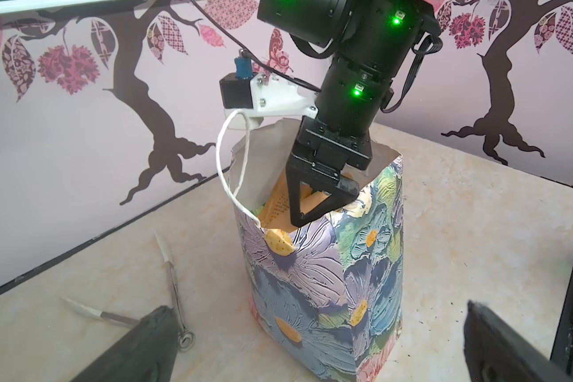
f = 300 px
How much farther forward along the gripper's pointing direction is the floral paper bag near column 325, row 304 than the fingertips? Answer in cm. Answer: about 12.9 centimeters
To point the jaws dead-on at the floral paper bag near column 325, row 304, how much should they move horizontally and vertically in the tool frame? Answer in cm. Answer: right: 1.0 centimeters, down: 15.6 centimeters
